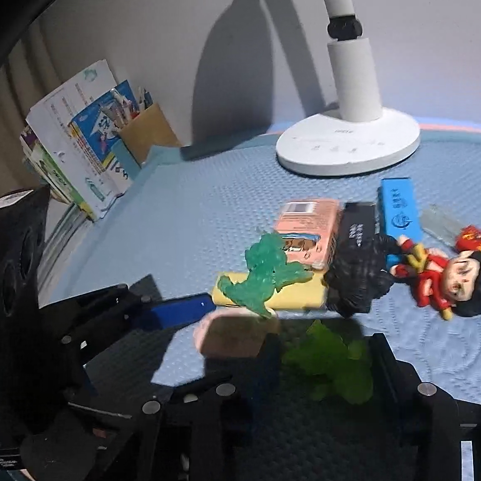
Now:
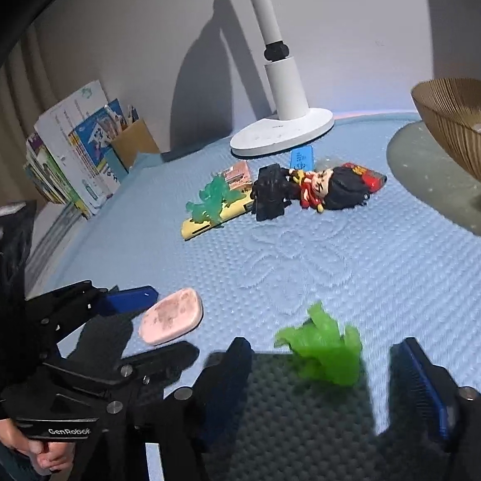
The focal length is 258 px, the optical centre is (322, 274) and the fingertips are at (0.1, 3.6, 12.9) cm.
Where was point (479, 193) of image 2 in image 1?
out of view
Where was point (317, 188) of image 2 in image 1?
[455, 289]
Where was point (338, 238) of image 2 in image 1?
[474, 372]
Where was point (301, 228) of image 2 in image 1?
[421, 346]
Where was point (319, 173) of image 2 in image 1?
[458, 264]
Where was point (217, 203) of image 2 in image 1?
[265, 282]
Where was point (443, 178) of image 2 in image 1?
out of view
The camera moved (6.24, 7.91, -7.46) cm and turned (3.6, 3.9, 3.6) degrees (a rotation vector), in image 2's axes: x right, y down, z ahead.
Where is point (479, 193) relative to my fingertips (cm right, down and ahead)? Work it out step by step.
In image 1: out of view, so can't triangulate
Estimated depth ≈ 18.7 cm
Right of the camera ≈ 13.8 cm
Down from the camera ≈ -7.0 cm
From the fingertips = (right, down, depth) − fingertips = (13.8, -7.0, 18.7) − (0.1, 3.6, 12.9) = (13.7, -10.6, 5.8) cm
Between the fingers? no
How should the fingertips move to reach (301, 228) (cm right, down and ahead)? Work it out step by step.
In image 1: (421, 346)
Lens distortion: noticeable, but triangulation still works here
With the camera's turn undone = (421, 346) rotated by (-3.6, -3.9, -3.6) degrees = (408, 356)
Disparity in y = 356 − 228 = 128 px
Pixels from centre = 356 − 274 = 82 px
Depth = (focal length × move down − pixels from centre × move ahead) / disparity = (258 × 7.91 − 82 × (-7.46)) / 128 = (2040.78 − (-611.72)) / 128 = 2652.5 / 128 = 20.7 cm
Right of the camera = (x − centre x) × depth / focal length = (301 − 322) × 20.7 / 258 = -1.7 cm
Down from the camera = (y − centre y) × depth / focal length = (228 − 274) × 20.7 / 258 = -3.7 cm
From the fingertips = (right, down, depth) − fingertips = (-1.7, -3.7, 20.7) − (0.1, 3.6, 12.9) = (-1.8, -7.3, 7.8) cm
Between the fingers? no
